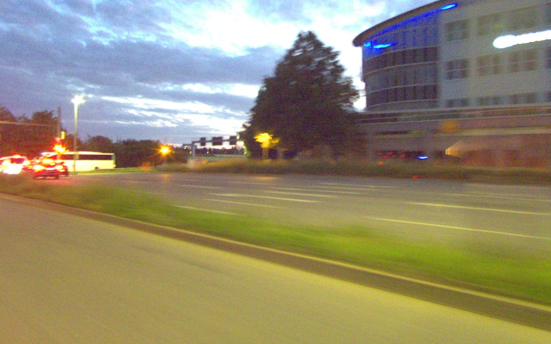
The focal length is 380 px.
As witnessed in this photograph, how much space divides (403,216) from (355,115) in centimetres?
2694

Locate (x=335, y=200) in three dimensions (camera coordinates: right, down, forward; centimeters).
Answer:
(188, 87, 1190)

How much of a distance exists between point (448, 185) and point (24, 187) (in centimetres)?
1675

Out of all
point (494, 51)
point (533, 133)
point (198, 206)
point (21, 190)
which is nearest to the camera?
point (494, 51)

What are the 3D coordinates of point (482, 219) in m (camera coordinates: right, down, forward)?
(4.52, 1.00, 8.54)

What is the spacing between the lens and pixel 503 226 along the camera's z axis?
25.3ft

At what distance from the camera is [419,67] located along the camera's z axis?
3873 cm

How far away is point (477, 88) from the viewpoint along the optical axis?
3532 cm

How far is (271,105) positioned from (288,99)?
166 centimetres

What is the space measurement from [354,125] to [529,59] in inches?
617

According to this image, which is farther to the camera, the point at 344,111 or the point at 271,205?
the point at 344,111

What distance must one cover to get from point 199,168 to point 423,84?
24.0m

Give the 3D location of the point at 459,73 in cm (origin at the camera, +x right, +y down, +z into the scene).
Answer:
(1753, -915, 3632)

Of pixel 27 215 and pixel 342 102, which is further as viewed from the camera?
pixel 342 102

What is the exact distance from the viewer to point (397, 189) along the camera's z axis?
15.7 meters

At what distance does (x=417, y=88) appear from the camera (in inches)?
1531

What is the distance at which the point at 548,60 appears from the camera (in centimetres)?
3254

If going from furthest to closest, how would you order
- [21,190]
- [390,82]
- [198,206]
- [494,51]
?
[390,82]
[21,190]
[198,206]
[494,51]

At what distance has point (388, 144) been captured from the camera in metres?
36.0

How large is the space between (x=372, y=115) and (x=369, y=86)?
6118 millimetres

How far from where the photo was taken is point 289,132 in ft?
104

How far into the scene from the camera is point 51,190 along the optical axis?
11.5 metres
